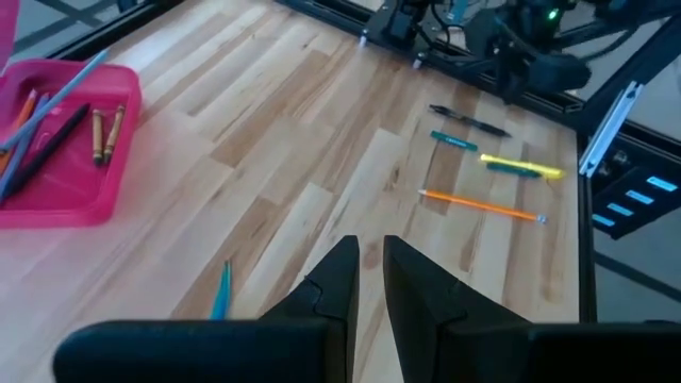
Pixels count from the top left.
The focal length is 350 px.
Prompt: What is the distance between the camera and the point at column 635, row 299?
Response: 151.6 centimetres.

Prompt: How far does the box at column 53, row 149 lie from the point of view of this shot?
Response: 38.6 centimetres.

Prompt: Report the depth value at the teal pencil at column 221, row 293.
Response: 33.9 centimetres.

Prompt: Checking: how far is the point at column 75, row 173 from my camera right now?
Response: 37.9 centimetres.

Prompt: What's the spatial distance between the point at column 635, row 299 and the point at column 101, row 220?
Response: 198.9 centimetres.

